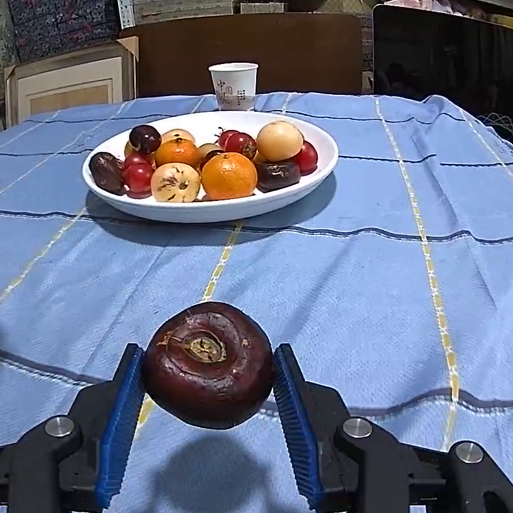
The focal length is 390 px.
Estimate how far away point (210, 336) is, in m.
0.119
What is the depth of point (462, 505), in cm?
4.9
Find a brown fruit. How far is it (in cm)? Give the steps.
Position in the image: (206, 365)
Endpoints: (157, 329), (263, 400)
Size in pixels = √((263 - 157)² + (400 - 329)²) = 128 px
Real size ≈ 4.0 cm
Depth = focal length × real size / size in pixels = 390 × 4.0 / 128 = 12.2 cm
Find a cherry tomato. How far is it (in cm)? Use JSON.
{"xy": [307, 158], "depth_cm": 35.5}
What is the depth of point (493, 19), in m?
0.930
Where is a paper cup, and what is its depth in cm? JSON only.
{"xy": [233, 79], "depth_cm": 51.3}
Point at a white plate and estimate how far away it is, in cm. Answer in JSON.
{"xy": [202, 124], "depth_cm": 47.2}
